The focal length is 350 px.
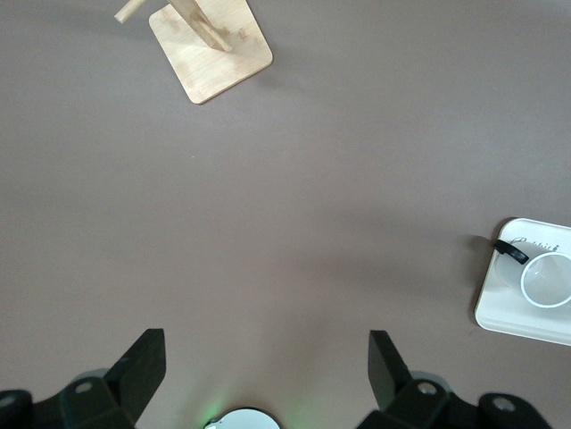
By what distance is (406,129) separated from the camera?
0.604 metres

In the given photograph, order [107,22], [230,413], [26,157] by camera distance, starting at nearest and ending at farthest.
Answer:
1. [107,22]
2. [26,157]
3. [230,413]

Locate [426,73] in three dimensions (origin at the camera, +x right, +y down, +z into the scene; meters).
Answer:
(0.237, -0.246, 0.586)

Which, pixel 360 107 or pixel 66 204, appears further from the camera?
pixel 66 204

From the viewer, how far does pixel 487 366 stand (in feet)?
2.227

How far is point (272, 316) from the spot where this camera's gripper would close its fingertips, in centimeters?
52.8

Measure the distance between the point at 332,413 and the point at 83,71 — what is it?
2.653 feet

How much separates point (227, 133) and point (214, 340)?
40.2 cm

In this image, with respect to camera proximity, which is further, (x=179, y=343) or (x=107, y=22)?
(x=179, y=343)

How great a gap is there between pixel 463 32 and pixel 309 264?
0.477 m

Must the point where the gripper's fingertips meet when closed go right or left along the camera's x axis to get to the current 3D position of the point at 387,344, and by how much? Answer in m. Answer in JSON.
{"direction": "right", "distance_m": 0.049}

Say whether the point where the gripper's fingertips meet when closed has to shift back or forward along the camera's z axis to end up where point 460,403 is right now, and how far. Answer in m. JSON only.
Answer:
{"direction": "back", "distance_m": 0.058}

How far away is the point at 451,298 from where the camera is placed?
65.7 cm

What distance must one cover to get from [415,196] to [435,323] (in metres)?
0.252

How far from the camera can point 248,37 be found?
579 millimetres

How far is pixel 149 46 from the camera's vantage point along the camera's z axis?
594 mm

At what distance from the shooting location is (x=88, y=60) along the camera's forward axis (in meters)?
0.602

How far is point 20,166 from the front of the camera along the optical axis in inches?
25.16

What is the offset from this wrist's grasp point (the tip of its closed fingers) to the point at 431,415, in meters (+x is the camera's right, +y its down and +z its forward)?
(0.049, -0.009, -0.072)

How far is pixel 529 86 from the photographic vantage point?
0.584 metres

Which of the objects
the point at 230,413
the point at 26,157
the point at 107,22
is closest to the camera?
the point at 107,22

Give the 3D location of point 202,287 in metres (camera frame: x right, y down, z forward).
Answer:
(-0.167, 0.134, 0.670)

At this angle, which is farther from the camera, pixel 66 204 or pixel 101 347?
pixel 101 347

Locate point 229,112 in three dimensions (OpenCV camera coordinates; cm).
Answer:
(-10.3, -18.7, 61.0)

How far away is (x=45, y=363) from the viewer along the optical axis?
0.712m

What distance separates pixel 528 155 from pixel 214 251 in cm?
59.2

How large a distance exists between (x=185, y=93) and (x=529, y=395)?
88.2 cm
